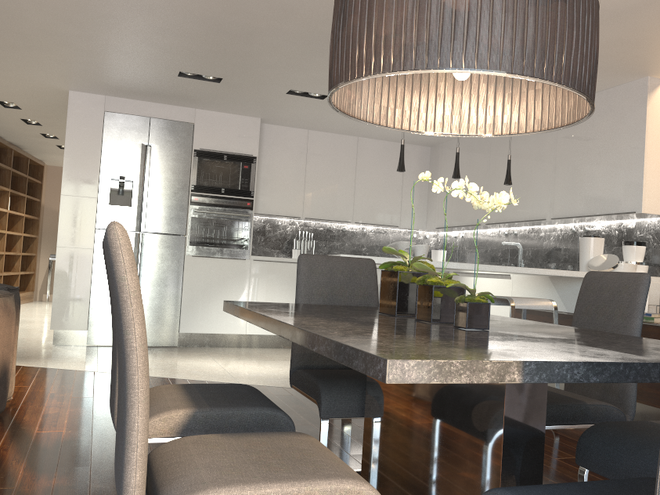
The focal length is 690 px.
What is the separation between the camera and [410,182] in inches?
331

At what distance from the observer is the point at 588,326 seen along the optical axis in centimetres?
271

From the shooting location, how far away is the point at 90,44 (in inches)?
213

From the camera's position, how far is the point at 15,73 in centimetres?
649

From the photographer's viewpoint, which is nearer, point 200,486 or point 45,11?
point 200,486

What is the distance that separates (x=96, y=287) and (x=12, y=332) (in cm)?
325

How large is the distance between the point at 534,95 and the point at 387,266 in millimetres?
750

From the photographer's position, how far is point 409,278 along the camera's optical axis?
226cm

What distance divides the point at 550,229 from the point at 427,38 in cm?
521

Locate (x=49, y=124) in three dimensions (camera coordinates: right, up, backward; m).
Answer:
(-3.51, 1.54, -8.97)

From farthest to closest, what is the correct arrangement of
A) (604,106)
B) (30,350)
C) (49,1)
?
1. (30,350)
2. (604,106)
3. (49,1)

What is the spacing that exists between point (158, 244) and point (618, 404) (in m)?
5.54

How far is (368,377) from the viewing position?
7.96 feet

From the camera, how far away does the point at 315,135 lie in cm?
803

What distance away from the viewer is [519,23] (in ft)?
5.55

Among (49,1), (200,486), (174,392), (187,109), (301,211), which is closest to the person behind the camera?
(200,486)

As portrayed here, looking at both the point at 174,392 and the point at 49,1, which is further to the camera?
the point at 49,1

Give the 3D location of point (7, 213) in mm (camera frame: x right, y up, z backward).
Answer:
(-4872, 516, -10860)

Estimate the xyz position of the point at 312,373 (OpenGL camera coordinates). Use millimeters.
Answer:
(-66, -495, -2708)

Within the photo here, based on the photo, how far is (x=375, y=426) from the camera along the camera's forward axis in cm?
233

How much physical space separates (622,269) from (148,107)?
4.87m

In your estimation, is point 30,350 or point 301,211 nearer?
point 30,350

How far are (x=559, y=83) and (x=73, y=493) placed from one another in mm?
2266
